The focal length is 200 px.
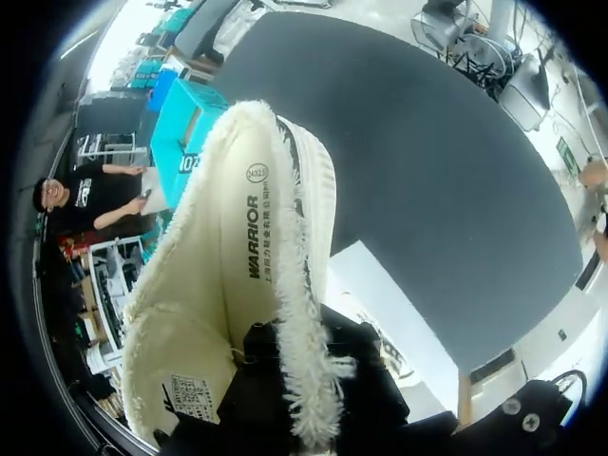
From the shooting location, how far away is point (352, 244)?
381 mm

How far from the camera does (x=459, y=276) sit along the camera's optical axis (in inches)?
10.23

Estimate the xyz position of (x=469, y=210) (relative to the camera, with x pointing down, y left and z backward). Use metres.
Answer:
(-0.027, -0.274, -0.248)

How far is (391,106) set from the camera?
30.9 cm

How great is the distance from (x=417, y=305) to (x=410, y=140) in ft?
0.980

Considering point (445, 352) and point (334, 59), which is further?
point (334, 59)

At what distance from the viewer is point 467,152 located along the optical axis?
238mm

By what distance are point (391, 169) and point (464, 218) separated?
156mm

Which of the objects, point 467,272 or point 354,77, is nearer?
point 467,272

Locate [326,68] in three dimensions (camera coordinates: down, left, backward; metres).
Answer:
(-0.389, -0.056, -0.381)

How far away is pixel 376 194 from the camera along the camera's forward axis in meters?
0.348

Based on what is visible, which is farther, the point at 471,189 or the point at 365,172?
the point at 365,172

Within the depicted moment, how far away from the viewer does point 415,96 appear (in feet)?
0.910

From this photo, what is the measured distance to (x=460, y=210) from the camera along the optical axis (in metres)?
0.259

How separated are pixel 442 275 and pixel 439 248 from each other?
0.161 feet

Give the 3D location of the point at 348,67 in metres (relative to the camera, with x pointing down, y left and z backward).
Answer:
(-0.367, -0.103, -0.348)

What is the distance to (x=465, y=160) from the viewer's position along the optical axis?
0.795ft

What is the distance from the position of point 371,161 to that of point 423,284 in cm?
24.3

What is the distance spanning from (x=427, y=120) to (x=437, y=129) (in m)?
0.025

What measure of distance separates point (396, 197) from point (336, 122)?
0.202 m

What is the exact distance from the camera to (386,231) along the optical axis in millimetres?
342
